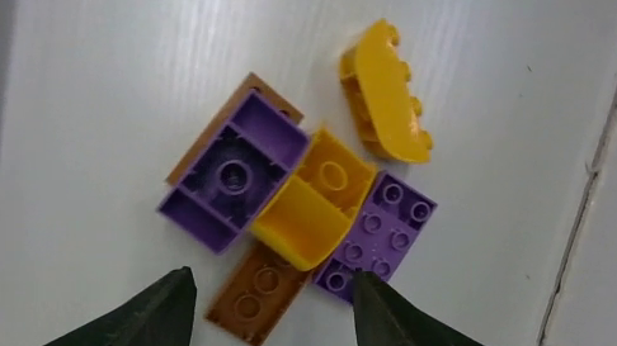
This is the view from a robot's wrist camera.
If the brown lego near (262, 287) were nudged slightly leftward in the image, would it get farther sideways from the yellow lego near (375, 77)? yes
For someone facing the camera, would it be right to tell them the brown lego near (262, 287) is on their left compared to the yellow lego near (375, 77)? no
